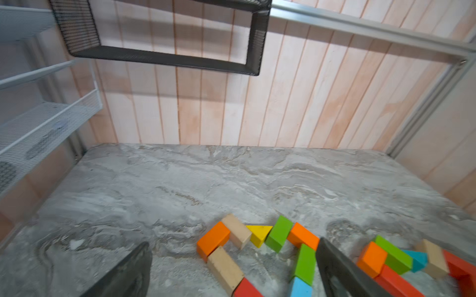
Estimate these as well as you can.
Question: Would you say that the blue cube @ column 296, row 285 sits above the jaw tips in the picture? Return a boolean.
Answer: False

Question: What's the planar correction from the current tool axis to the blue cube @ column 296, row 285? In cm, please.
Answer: 9.8 to the right, 20.3 down

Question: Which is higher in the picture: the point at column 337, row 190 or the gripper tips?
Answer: The point at column 337, row 190

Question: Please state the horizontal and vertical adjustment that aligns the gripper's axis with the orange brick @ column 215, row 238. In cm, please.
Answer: 3.2 to the left, 17.5 down

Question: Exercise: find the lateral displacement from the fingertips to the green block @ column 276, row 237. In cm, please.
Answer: 8.1 to the right

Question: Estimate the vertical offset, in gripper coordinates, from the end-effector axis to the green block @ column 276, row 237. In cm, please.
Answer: 18.9 down

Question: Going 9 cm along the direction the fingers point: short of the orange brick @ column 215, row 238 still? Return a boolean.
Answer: True

